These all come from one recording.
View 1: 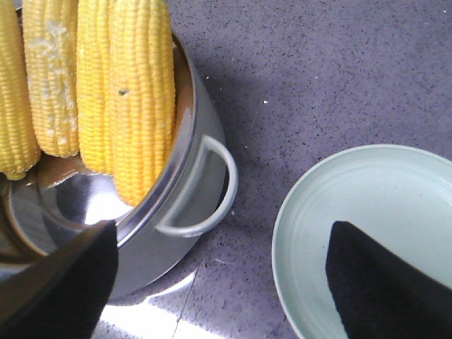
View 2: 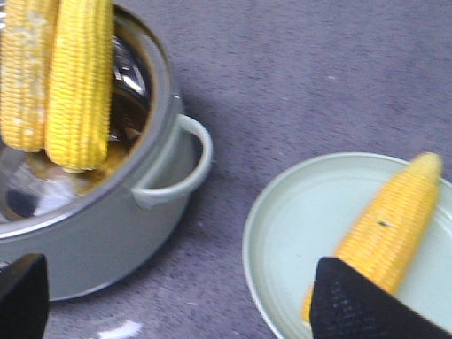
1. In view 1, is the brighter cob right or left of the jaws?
Left
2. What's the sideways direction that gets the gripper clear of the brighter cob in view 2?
Left
